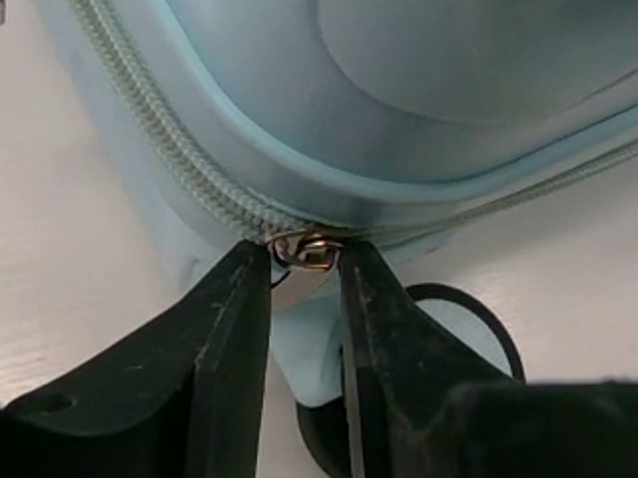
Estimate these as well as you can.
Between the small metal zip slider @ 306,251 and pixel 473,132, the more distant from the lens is the small metal zip slider @ 306,251.
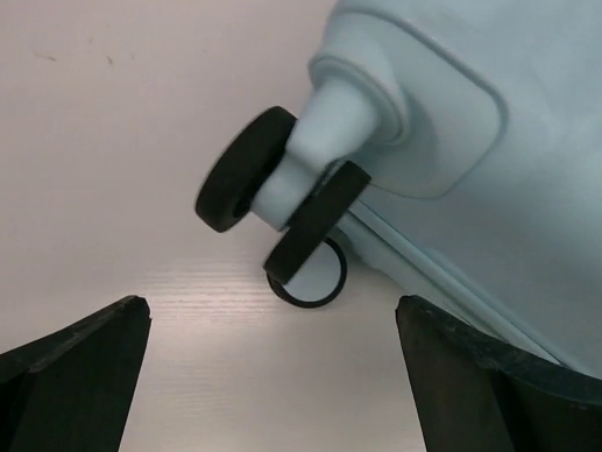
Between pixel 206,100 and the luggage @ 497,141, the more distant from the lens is pixel 206,100.
